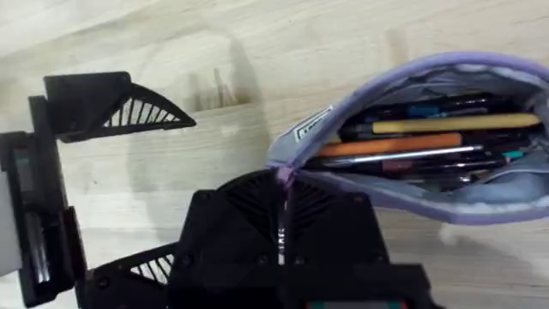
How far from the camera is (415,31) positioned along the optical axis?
0.280 metres

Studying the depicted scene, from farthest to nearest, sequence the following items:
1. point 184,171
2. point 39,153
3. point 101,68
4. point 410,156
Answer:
1. point 101,68
2. point 184,171
3. point 410,156
4. point 39,153

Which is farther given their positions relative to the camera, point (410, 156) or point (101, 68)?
point (101, 68)

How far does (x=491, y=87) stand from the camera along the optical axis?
226 mm

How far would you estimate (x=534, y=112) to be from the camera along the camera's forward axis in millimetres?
227

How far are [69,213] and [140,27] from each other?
27.9 centimetres

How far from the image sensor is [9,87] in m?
0.494

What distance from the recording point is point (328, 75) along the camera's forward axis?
1.019 ft

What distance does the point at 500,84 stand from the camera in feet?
0.714

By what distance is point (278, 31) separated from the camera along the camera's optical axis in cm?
32.8

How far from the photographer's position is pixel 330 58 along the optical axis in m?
0.309

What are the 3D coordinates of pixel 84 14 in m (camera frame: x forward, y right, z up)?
(0.430, -0.267, 0.187)

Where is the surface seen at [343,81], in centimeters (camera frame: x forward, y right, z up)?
(30.5, 6.3, 6.6)

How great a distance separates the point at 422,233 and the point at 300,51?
8.22 inches

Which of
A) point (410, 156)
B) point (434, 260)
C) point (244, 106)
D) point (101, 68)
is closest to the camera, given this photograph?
point (410, 156)

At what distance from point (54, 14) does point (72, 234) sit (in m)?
0.404

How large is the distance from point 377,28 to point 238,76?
15.0 centimetres

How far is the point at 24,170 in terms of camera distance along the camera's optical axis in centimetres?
18.3

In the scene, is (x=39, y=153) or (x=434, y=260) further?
(x=434, y=260)

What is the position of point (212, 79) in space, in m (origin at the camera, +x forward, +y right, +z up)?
(0.359, -0.076, 0.081)

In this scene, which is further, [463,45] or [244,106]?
[244,106]

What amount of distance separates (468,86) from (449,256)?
0.489 feet

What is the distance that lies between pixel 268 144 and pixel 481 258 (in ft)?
0.720
